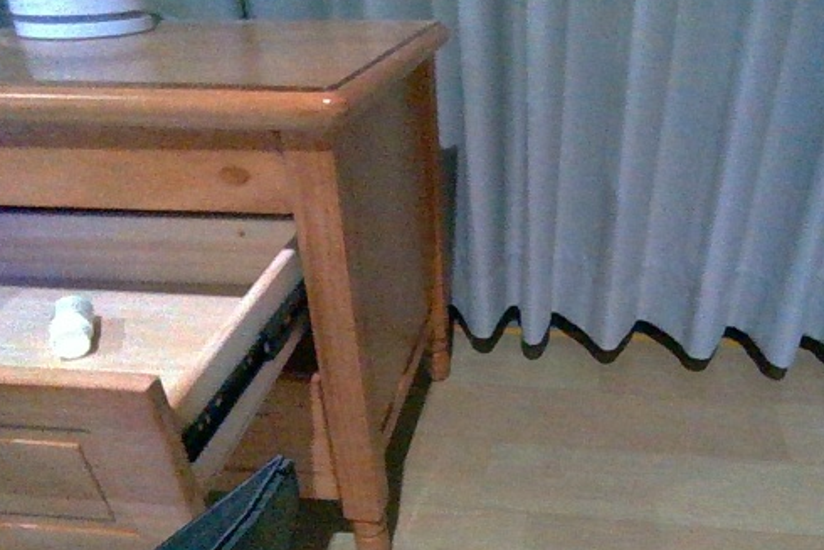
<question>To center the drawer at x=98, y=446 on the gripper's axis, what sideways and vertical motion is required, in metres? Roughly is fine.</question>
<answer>Go 0.22 metres to the left and 0.15 metres down.</answer>
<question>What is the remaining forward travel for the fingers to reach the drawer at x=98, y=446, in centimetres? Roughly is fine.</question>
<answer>Around 19 centimetres to go.</answer>
